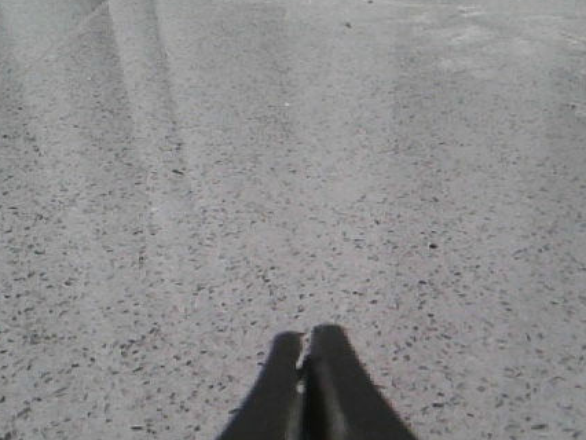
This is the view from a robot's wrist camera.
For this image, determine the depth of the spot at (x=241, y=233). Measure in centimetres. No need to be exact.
~28 centimetres

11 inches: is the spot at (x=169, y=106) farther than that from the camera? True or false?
true

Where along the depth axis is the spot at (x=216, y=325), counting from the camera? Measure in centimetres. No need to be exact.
~23 centimetres

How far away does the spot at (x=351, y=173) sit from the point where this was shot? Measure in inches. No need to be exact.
~13 inches

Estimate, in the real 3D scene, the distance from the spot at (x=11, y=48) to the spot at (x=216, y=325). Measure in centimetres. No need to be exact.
~34 centimetres

